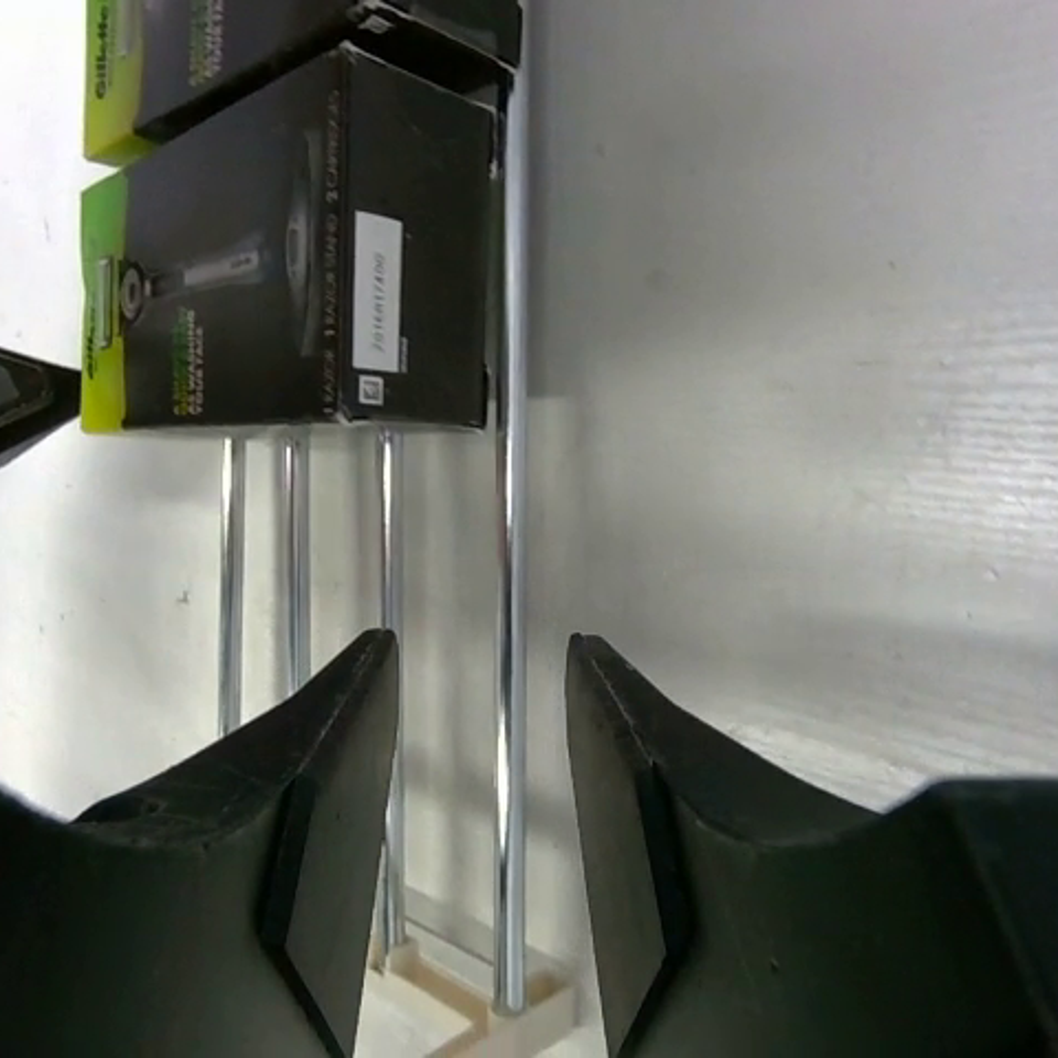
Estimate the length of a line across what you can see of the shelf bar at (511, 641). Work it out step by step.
Real size: about 27.9 cm
Edges: (510, 1015), (513, 91)
Size in pixels = sqrt((513 - 510)^2 + (1015 - 91)^2) = 924 px
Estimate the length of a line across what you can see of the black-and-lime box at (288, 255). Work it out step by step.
Real size: about 9.3 cm
Edges: (288, 73), (288, 422)
Size in pixels = 422 - 73 = 349 px
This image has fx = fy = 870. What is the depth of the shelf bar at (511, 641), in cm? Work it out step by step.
Depth = focal length * real size / size in pixels = 870 * 27.9 / 924 = 26.3 cm
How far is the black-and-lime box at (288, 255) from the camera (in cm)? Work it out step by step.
Depth = focal length * real size / size in pixels = 870 * 9.3 / 349 = 23.2 cm
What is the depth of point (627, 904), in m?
0.088
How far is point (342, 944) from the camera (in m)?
0.095
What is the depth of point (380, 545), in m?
0.326
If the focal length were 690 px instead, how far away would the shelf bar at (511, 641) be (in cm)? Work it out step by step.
Depth = focal length * real size / size in pixels = 690 * 27.9 / 924 = 20.8 cm
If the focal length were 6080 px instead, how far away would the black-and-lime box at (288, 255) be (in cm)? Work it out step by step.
Depth = focal length * real size / size in pixels = 6080 * 9.3 / 349 = 162.0 cm
